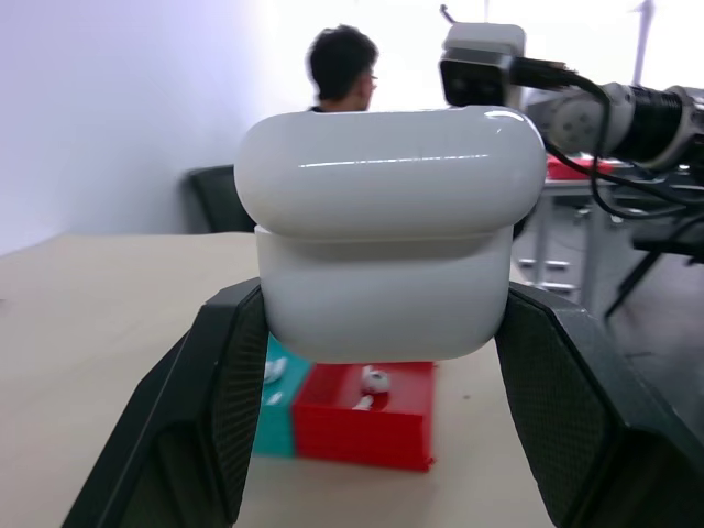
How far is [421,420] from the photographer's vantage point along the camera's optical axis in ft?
0.724

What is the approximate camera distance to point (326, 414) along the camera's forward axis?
233 mm

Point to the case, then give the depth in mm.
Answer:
(391, 232), 76 mm

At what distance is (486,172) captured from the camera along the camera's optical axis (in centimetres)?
7.1

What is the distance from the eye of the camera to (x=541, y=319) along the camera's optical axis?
0.075 meters

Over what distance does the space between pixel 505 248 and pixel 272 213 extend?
45 mm

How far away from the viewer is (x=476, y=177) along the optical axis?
71 mm

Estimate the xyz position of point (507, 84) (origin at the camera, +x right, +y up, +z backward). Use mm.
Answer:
(91, 108, -247)

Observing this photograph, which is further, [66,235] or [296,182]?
[66,235]

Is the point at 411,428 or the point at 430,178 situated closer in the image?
the point at 430,178

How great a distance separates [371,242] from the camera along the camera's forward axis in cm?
8.1

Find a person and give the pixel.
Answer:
[343,66]

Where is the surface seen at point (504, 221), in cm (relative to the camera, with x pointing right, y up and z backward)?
(2.7, 0.9, -7.5)

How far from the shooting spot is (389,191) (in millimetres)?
72

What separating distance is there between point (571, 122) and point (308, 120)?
0.306 metres

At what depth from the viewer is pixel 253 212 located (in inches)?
3.05

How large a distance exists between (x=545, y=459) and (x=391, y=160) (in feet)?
0.184

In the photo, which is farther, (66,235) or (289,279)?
(66,235)
